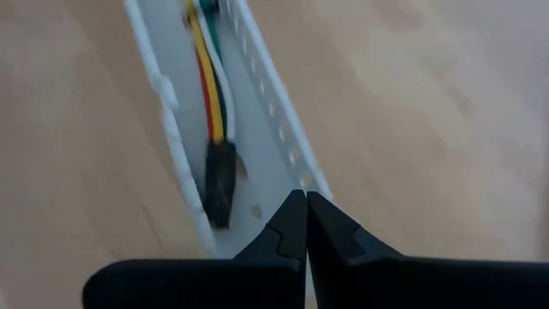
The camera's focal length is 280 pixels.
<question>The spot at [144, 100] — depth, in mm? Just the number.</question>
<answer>160</answer>
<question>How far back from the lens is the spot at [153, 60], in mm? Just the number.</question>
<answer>162</answer>
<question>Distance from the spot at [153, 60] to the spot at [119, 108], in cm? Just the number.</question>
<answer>3.4</answer>
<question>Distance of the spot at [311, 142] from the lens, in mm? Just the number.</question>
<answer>158</answer>
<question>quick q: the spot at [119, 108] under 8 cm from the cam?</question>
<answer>No</answer>
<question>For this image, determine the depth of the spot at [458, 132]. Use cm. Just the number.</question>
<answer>16.6</answer>
